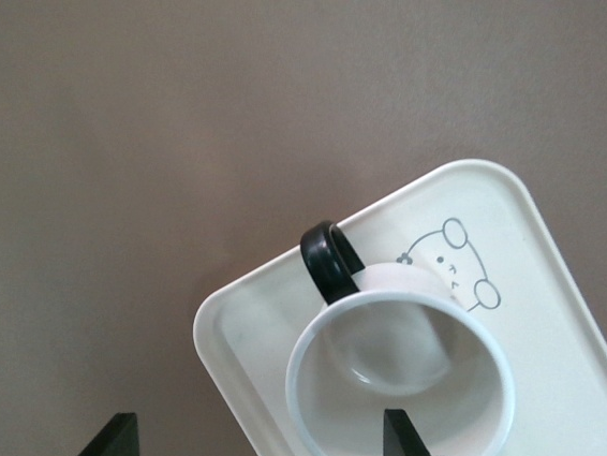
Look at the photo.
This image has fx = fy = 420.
If this picture were projected onto a screen, which side would the cup seen at (x=399, y=376) be on for the audience in front: right or left?
=> right
To turn away from the tray seen at (x=544, y=247), should the wrist camera pan right or left?
=> left
Is a small rightward camera yaw a good way to centre the cup seen at (x=399, y=376)?
=> yes
